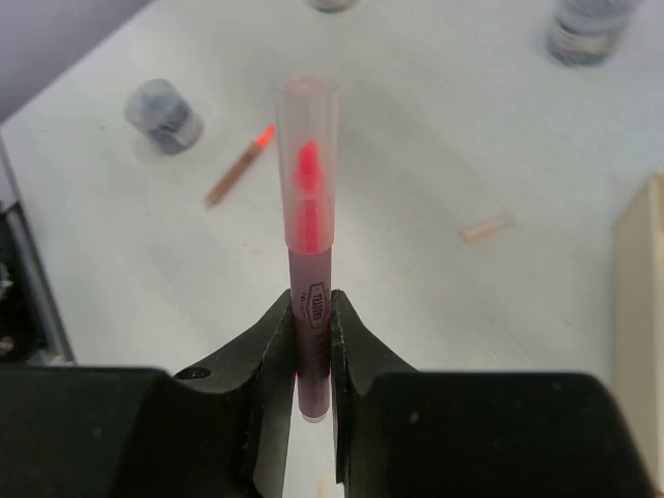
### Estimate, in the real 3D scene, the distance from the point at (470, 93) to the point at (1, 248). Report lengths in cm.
Around 53.5 cm.

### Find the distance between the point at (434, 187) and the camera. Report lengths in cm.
The depth is 34.4 cm.

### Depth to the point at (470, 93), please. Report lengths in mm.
I'd say 367 mm.

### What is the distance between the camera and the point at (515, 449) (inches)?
Maybe 1.2 in.

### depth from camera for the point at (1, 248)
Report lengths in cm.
Its depth is about 46.3 cm.

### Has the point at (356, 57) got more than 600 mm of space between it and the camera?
No

